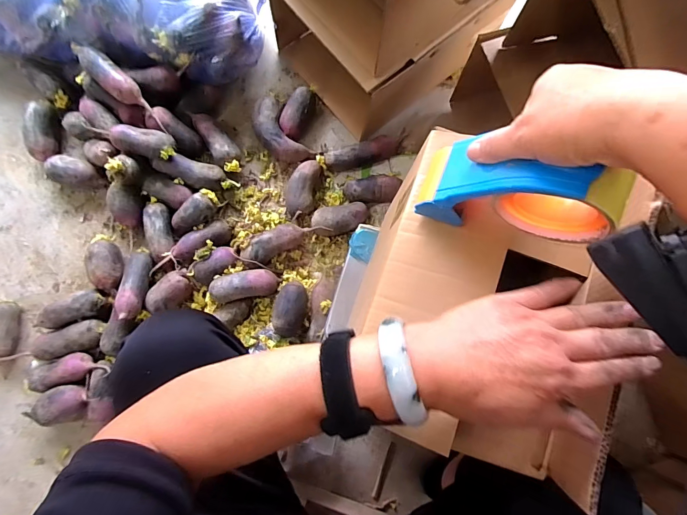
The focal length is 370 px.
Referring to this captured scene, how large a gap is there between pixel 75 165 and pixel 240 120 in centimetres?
36.0

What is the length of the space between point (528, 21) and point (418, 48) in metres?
0.180

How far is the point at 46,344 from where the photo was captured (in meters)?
0.720

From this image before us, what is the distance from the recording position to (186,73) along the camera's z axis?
2.481 ft

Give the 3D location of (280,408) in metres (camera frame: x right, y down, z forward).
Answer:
(-0.040, 0.095, 0.230)

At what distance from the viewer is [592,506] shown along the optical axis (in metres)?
0.240

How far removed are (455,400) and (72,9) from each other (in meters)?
0.939

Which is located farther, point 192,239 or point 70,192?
point 70,192

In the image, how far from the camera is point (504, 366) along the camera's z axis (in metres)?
0.233

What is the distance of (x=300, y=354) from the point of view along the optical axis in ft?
0.817

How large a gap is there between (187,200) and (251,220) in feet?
0.440

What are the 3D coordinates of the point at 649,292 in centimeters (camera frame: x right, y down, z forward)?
(16.0, 1.8, 19.2)

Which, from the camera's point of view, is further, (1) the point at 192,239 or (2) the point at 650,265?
(1) the point at 192,239

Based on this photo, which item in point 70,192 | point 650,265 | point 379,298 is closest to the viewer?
point 650,265

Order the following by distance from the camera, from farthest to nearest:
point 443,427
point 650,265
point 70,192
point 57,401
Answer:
point 70,192 → point 57,401 → point 443,427 → point 650,265

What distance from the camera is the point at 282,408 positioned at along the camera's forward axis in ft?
0.756

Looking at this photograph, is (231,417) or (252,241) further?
(252,241)

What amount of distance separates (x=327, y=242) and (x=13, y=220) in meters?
0.717

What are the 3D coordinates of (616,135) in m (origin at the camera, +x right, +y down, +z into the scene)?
(0.136, -0.061, 0.183)

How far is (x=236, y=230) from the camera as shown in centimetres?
77.4

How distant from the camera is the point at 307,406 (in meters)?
0.233

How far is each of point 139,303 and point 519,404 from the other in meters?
0.696

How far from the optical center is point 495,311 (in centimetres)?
25.7
